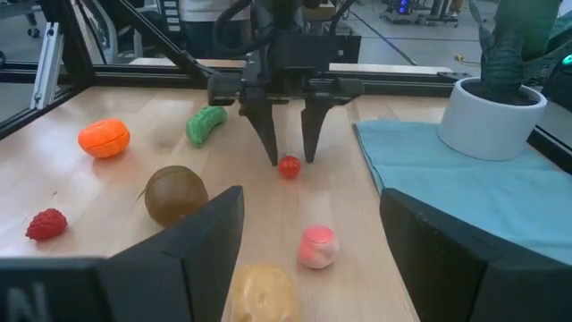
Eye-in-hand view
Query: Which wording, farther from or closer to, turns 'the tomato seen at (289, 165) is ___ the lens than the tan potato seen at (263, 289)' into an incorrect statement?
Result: Closer to
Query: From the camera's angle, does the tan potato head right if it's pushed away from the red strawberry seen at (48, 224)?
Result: Yes
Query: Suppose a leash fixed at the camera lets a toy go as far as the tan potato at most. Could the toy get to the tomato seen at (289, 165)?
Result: No
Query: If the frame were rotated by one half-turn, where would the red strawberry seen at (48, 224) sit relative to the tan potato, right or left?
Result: Right
